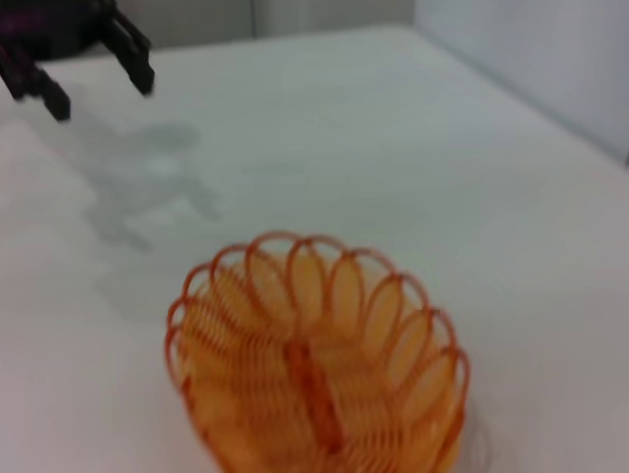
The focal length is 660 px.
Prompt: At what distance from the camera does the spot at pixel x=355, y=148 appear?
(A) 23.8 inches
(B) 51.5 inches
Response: (A) 23.8 inches

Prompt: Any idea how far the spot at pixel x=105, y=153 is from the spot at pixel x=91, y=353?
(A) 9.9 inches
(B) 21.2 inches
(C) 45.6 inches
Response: (A) 9.9 inches

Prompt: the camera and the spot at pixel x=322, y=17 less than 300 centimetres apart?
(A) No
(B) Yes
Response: (B) Yes

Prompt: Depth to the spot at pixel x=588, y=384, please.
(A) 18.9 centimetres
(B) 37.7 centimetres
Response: (B) 37.7 centimetres

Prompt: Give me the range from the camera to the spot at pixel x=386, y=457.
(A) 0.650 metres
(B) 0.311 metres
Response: (B) 0.311 metres

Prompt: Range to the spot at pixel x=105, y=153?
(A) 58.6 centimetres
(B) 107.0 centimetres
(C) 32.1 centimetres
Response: (A) 58.6 centimetres

